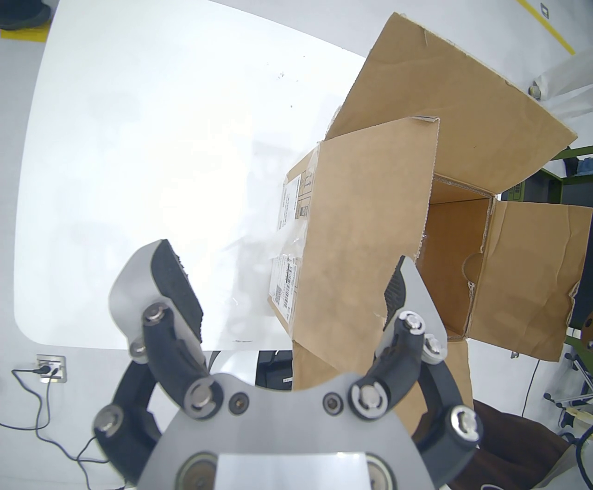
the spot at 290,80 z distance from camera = 39.0 cm
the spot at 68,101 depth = 30.2 cm
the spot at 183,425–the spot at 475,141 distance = 35.0 cm
